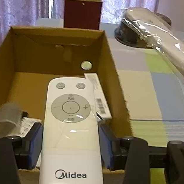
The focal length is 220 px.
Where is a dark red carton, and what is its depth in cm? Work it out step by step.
Location: (83, 10)
Edges: (63, 7), (102, 9)
Apparent size = √((102 − 63)² + (9 − 7)²) = 39 px
True size ≈ 10.7 cm
Depth = focal length × true size ÷ apparent size = 220 × 10.7 ÷ 39 = 60.4 cm
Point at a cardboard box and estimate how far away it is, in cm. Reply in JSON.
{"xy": [115, 75], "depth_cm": 36.1}
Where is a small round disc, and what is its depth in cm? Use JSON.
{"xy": [86, 65], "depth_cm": 53.7}
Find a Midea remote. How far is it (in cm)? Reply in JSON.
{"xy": [69, 123], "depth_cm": 15.7}
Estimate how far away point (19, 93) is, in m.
0.486
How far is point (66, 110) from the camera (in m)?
0.166
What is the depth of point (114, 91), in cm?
35.9
